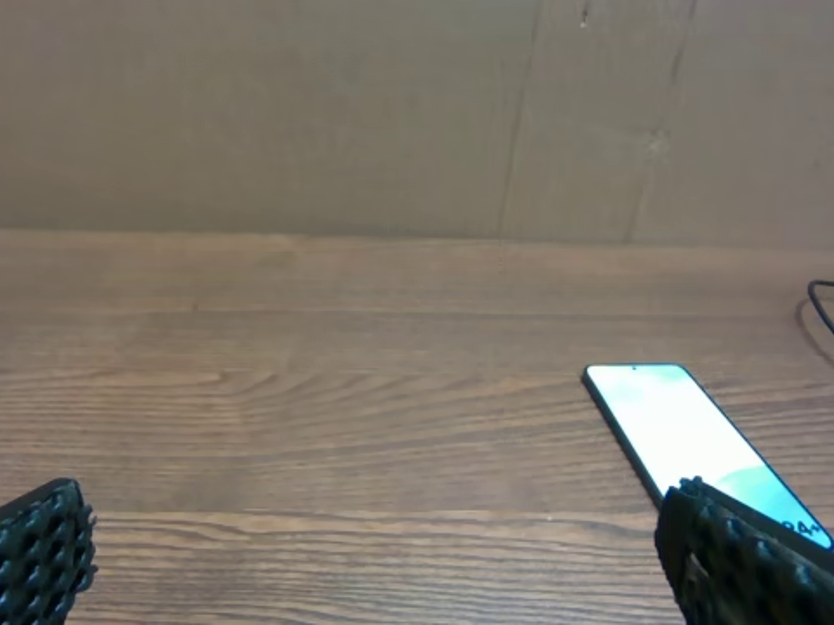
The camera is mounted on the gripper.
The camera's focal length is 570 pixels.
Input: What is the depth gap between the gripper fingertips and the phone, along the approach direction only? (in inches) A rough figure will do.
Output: 8 in
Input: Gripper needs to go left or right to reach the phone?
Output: right
